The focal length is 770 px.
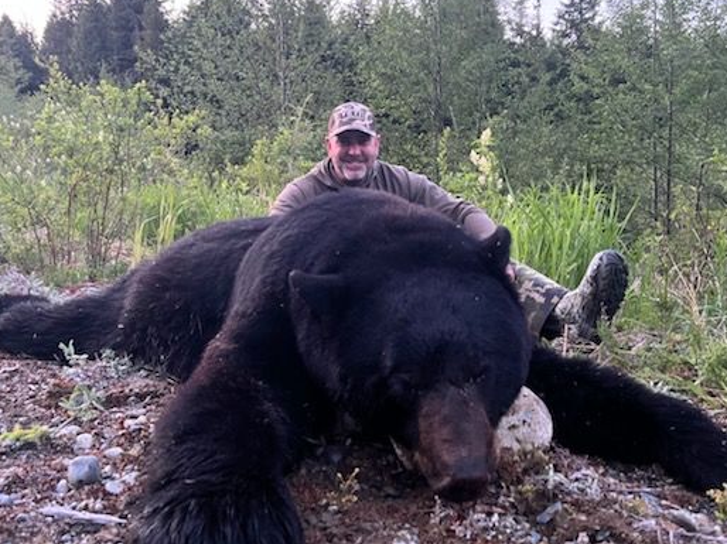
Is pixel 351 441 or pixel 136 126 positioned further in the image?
pixel 136 126

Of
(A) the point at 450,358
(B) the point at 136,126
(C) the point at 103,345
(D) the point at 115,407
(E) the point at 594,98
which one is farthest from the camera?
(E) the point at 594,98

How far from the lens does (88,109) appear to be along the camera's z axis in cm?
496

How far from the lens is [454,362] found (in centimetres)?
155

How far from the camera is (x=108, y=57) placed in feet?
115

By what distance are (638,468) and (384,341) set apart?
2.53ft

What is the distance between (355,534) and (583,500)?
48cm

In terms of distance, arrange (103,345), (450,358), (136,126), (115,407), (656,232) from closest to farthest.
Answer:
(450,358), (115,407), (103,345), (136,126), (656,232)

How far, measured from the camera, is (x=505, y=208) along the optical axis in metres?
4.66

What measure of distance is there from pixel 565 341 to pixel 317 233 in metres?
1.39

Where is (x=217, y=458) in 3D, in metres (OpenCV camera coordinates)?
(-0.27, 0.34, 1.42)

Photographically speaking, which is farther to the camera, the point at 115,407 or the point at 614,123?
the point at 614,123

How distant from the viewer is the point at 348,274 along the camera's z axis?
179cm

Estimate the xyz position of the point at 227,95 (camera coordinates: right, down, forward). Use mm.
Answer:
(-3022, -3915, 17168)

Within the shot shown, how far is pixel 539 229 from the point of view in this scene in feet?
14.0

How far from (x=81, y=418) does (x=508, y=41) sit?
22.0 m

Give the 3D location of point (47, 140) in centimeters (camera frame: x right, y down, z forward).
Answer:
(-190, -79, 468)

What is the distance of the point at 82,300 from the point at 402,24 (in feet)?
56.9

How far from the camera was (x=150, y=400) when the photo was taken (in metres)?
2.29

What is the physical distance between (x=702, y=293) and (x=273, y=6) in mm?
15120

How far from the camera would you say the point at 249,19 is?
57.3 ft

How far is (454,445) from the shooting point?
4.75ft

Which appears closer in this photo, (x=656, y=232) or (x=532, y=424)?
(x=532, y=424)
